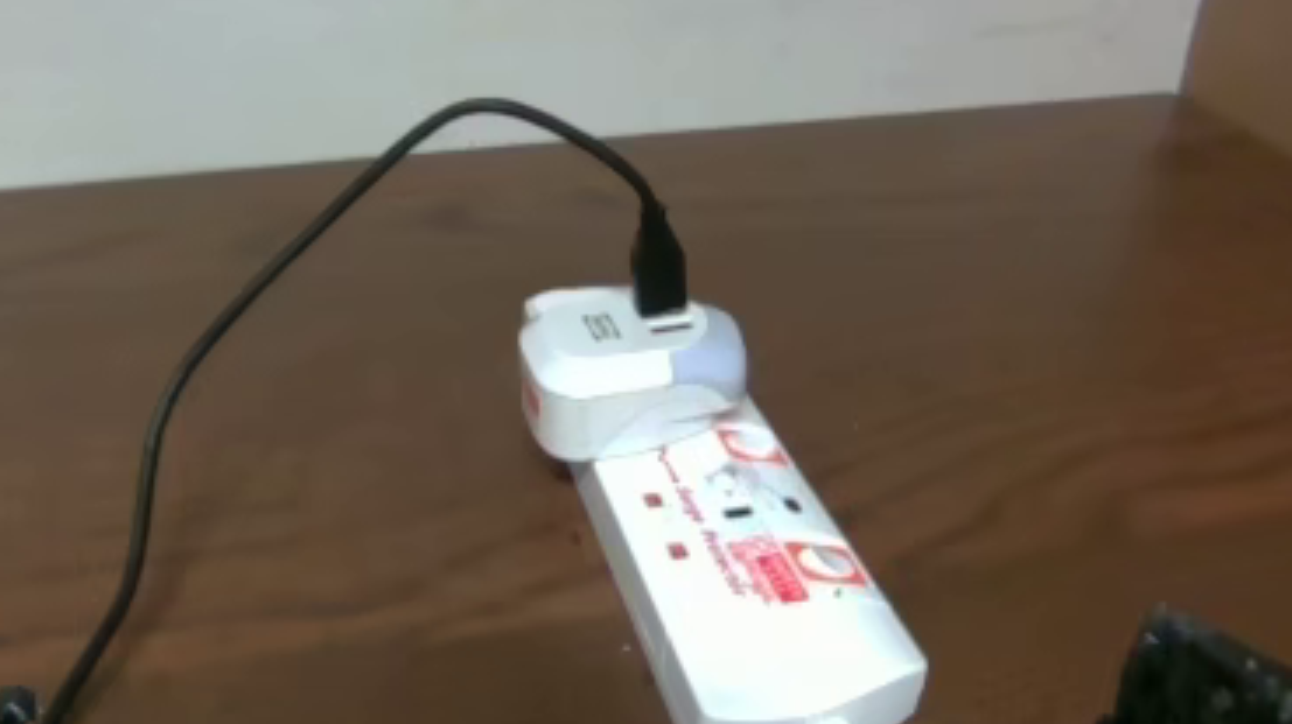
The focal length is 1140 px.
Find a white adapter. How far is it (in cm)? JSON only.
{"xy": [635, 375], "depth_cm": 34.3}
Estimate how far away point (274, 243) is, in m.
0.540
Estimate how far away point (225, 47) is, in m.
0.582
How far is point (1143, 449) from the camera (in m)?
0.399
